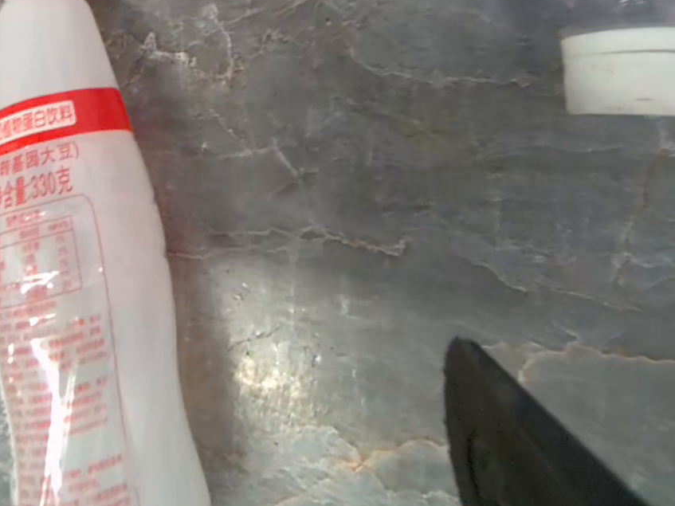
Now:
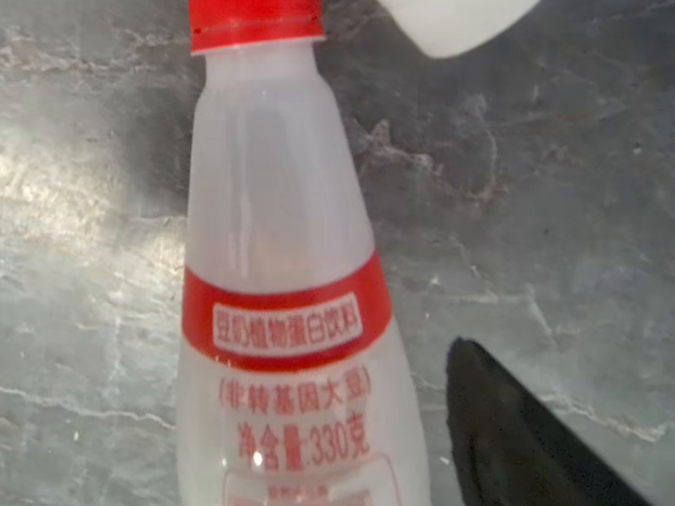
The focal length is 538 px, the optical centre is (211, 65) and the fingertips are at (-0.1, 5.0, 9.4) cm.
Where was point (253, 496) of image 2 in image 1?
out of view
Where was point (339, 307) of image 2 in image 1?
[58, 107]
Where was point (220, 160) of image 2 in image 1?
[2, 42]
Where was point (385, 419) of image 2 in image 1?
[87, 175]
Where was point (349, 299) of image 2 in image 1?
[67, 103]
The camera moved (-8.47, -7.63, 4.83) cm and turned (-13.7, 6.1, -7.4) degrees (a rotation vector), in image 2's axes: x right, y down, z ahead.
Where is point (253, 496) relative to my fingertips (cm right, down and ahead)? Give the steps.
Match in image 1: out of view, so can't triangulate
Depth by eye ≈ 9.8 cm
Right of the camera ≈ 0.8 cm
Down from the camera ≈ 7.4 cm
From the fingertips = (right, down, depth) − fingertips = (0.8, 7.4, 9.8) − (-0.1, 5.0, 9.4) = (0.9, 2.4, 0.4) cm
Between the fingers? no
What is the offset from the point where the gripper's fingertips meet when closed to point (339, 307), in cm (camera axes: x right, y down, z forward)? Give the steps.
Match in image 1: (58, 107)
Lens distortion: small
Corrected for the turn = (58, 107) rotated by (13.7, -6.1, 7.4) degrees = (-5, -48)
Parallax in y = -48 − 307 = -355 px
Pixels from centre = -48 − 65 = -113 px
Depth = (focal length × move down − pixels from centre × move ahead) / parallax = (538 × (-7.63) − (-113) × 4.83) / (-355) = (-4104.94 − (-545.79)) / (-355) = -3559.15 / (-355) = 10.0 cm
Right of the camera ≈ 2.4 cm
Down from the camera ≈ 4.2 cm
From the fingertips = (right, down, depth) − fingertips = (2.4, 4.2, 10.0) − (-0.1, 5.0, 9.4) = (2.5, -0.8, 0.6) cm
Between the fingers? maybe
